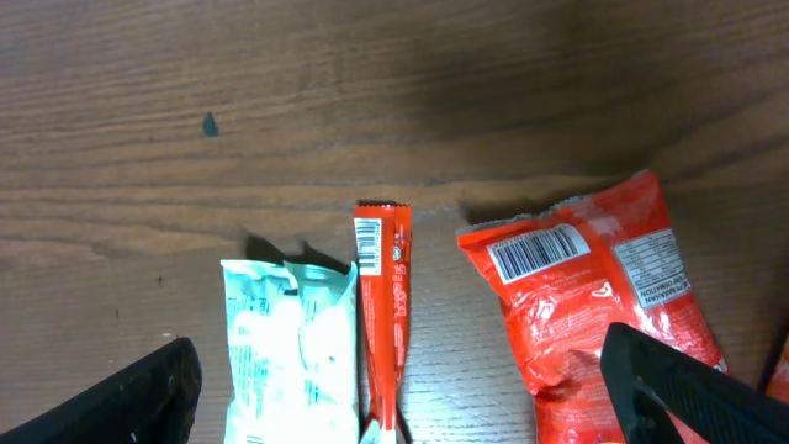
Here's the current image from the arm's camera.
If the pale green packet at (x=291, y=300) is struck on the side facing toward the red bar wrapper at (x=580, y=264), which way does it get knocked from the camera's view, right or left? Answer: Left.
Which direction, left or right as seen in the image, should the red bar wrapper be nudged to get it farther from the pale green packet at (x=291, y=300)? Answer: Right.
